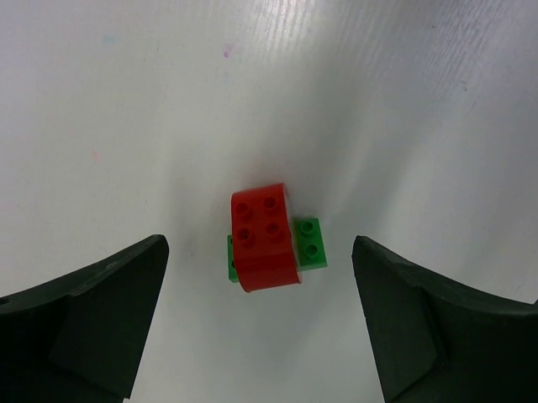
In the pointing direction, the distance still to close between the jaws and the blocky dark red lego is 1.5 cm.
